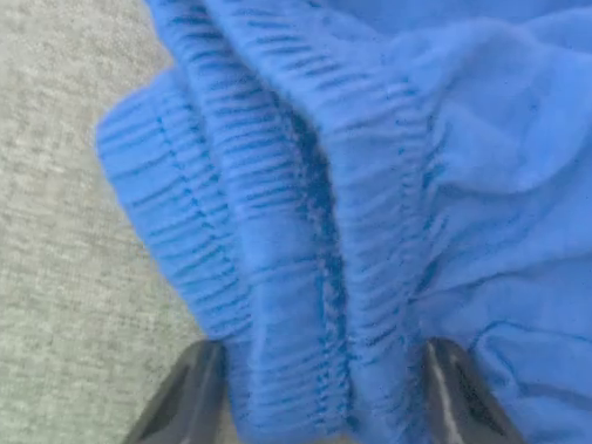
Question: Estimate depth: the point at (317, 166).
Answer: 8.9cm

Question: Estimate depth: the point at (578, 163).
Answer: 9.2cm

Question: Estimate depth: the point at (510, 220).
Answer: 9.4cm

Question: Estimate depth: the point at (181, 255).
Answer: 9.3cm

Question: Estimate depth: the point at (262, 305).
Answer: 8.6cm

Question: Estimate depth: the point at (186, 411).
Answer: 8.3cm

